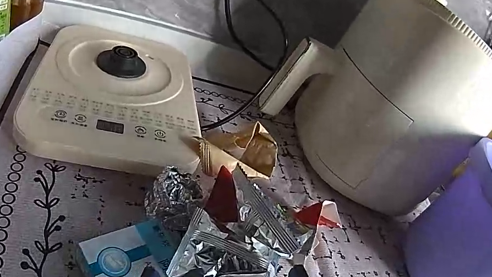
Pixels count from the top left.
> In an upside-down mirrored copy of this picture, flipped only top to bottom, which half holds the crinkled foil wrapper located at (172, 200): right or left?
left
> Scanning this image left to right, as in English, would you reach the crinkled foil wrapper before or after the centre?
before
